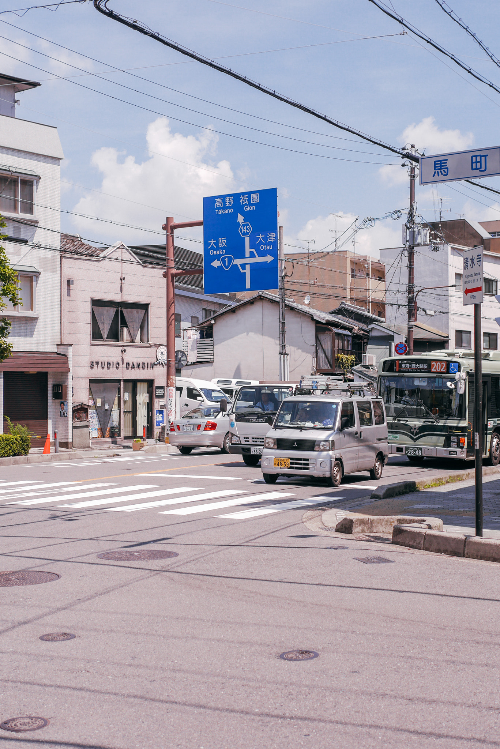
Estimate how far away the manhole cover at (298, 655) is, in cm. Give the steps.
Edge pixels: (279, 656), (318, 654)
Real span ~ 27.4 cm
Apparent span = sqrt((318 - 279)**2 + (656 - 654)**2) = 39 px
Focal length ~ 750 px
Distance from the camera = focal length * real span / apparent span = 750 * 27.4 / 39 = 526.9 cm
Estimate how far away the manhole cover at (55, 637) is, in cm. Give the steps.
Edge pixels: (39, 638), (75, 635)
Real span ~ 27.0 cm
Apparent span = sqrt((75 - 39)**2 + (638 - 635)**2) = 36 px
Distance from the camera = focal length * real span / apparent span = 750 * 27.0 / 36 = 562.5 cm
